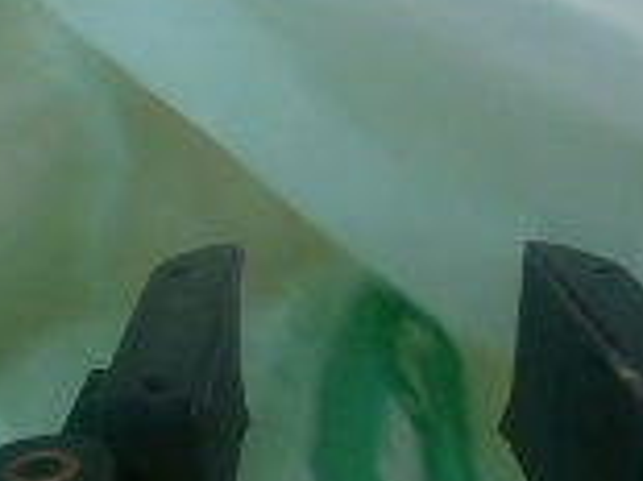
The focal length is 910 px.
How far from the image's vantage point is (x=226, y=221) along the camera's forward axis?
0.696ft

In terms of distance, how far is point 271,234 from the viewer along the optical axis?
0.696ft

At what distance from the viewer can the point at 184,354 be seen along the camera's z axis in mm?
81

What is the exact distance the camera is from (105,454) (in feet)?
0.231

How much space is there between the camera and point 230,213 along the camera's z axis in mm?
212

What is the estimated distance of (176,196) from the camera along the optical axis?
211 mm

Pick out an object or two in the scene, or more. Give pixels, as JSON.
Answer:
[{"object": "film", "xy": [43, 126]}]

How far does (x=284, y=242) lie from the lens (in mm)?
212
